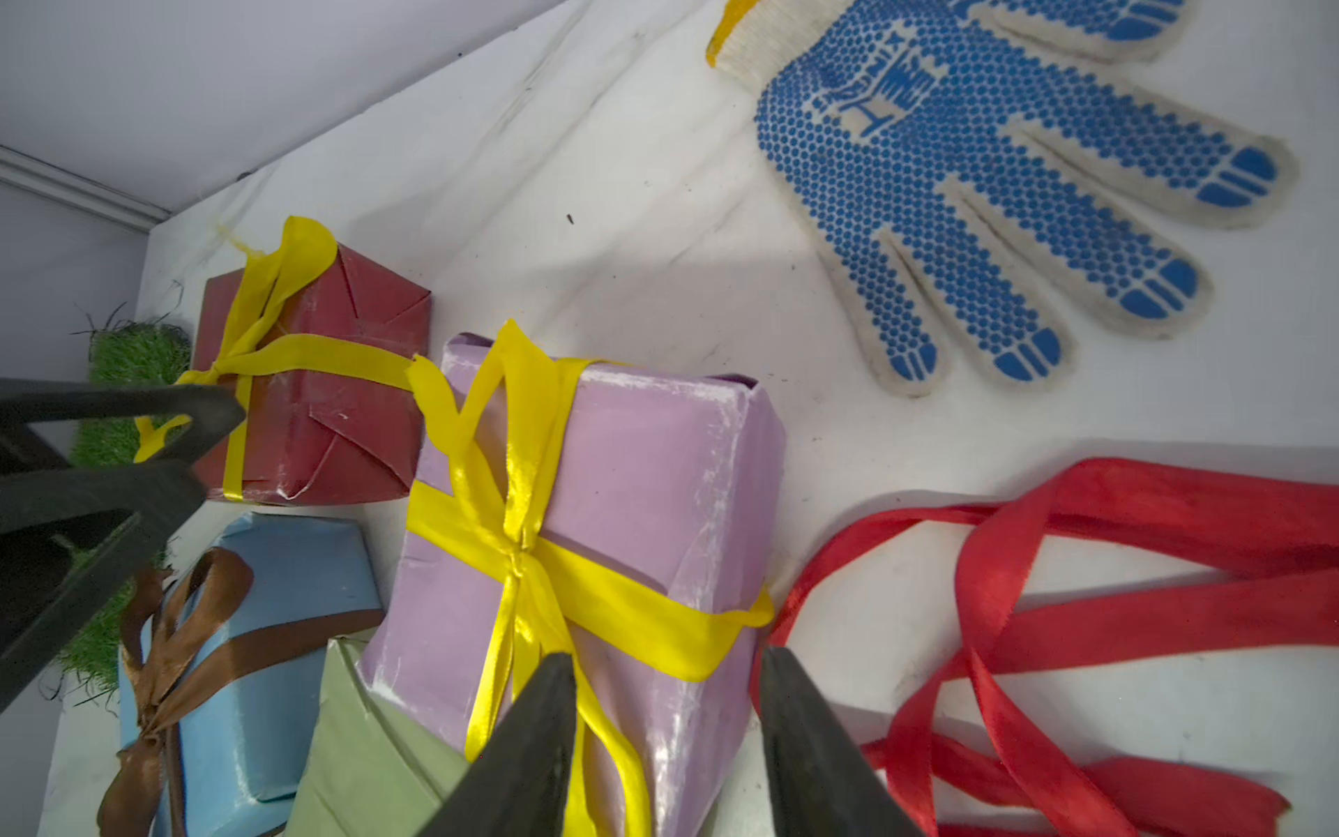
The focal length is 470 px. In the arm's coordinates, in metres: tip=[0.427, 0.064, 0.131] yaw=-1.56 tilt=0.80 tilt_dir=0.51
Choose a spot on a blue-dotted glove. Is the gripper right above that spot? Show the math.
Blue-dotted glove: at (978, 181)
Where the gripper would land: (737, 628)
Offset right in the image: about 0.084 m
Offset up in the image: about 0.149 m
Image right, in the arm's axes = (cos(yaw), sin(yaw)) = (cos(-1.56), sin(-1.56)) = (0.011, -1.000)
Image up, in the arm's axes = (-sin(yaw), cos(yaw)) = (1.000, 0.011)
Move = offset right * image right + offset up * image up = 0.084 * (0.011, -1.000) + 0.149 * (1.000, 0.011) = (0.150, -0.082) m
New position = tip + move = (0.427, 0.064) + (0.150, -0.082) = (0.577, -0.018) m
Length of the move = sqrt(0.150^2 + (-0.082)^2) = 0.171 m
Lined up (within 0.02 m)? 0.171 >= 0.02, so no
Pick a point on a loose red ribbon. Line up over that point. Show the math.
Loose red ribbon: at (1194, 500)
Where the gripper would land: (737, 628)
Offset right in the image: about 0.125 m
Offset up in the image: about 0.036 m
Image right, in the arm's axes = (cos(yaw), sin(yaw)) = (cos(-1.56), sin(-1.56)) = (0.011, -1.000)
Image up, in the arm's axes = (-sin(yaw), cos(yaw)) = (1.000, 0.011)
Move = offset right * image right + offset up * image up = 0.125 * (0.011, -1.000) + 0.036 * (1.000, 0.011) = (0.037, -0.125) m
New position = tip + move = (0.427, 0.064) + (0.037, -0.125) = (0.464, -0.061) m
Length of the move = sqrt(0.037^2 + (-0.125)^2) = 0.130 m
Lined up before moving (within 0.02 m)? 0.130 >= 0.02, so no
